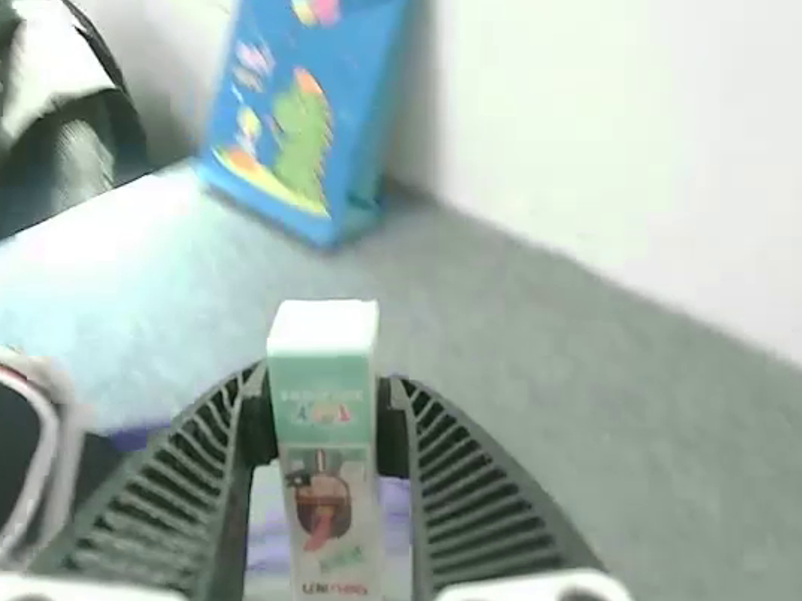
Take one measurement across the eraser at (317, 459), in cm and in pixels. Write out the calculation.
Real size ≈ 1.7 cm
Edges: (280, 460), (374, 459)
Apparent size = √((374 - 280)² + (460 - 459)²) = 94 px
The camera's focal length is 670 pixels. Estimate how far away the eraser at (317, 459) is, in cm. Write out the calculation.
Depth = focal length × real size / apparent size = 670 × 1.7 / 94 = 12.1 cm
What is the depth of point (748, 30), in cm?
39.4
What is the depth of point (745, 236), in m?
0.450
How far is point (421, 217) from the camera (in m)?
0.607
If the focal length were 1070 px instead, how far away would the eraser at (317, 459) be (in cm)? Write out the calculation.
Depth = focal length × real size / apparent size = 1070 × 1.7 / 94 = 19.4 cm
